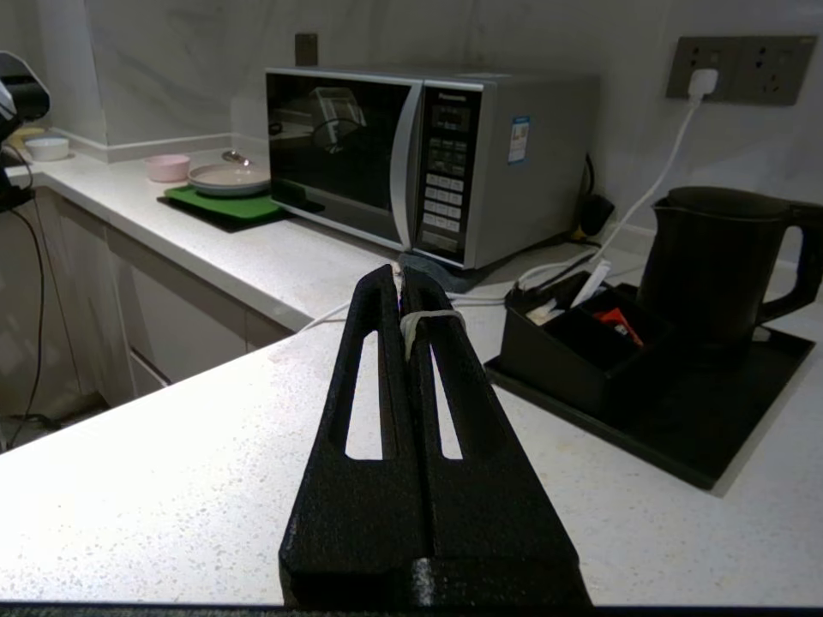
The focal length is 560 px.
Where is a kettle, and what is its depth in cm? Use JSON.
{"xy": [723, 225], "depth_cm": 57.7}
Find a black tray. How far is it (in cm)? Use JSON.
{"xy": [686, 435], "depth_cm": 53.0}
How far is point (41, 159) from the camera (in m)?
1.569
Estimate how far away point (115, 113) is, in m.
1.503
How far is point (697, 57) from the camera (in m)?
0.828
